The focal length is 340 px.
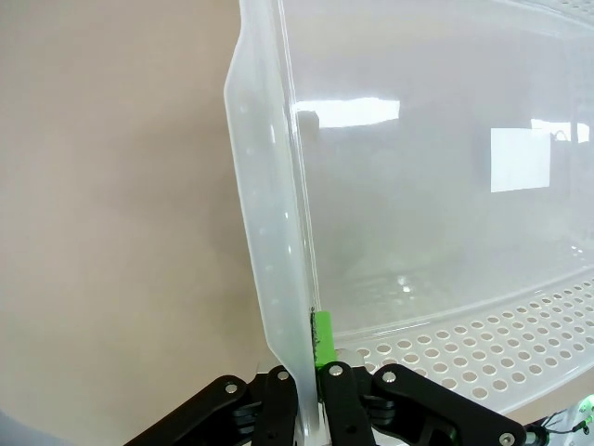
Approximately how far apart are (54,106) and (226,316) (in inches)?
6.96

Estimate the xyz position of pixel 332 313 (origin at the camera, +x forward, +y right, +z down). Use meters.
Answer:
(0.194, 0.022, 0.051)

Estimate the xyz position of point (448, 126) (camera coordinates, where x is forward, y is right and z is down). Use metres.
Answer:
(0.165, 0.083, -0.055)

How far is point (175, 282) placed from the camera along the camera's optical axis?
0.195 m

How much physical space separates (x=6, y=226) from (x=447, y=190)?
30.5 centimetres

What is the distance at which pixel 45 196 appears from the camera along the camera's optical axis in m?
0.181

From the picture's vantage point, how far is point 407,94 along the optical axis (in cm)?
16.1

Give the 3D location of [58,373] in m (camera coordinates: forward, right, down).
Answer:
(0.223, -0.209, 0.128)

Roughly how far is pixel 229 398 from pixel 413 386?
0.175 ft

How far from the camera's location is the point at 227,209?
18.3 centimetres

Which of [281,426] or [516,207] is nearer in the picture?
[281,426]

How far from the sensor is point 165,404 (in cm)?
22.4

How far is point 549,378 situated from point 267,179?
0.555 ft

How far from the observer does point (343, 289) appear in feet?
0.623

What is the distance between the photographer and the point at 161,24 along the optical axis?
15.4 centimetres

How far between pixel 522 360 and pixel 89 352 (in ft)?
0.956

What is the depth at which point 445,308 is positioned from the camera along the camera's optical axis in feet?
0.647

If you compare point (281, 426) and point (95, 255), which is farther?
point (95, 255)

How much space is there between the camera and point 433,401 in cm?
7.9

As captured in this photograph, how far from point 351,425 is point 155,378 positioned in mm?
194
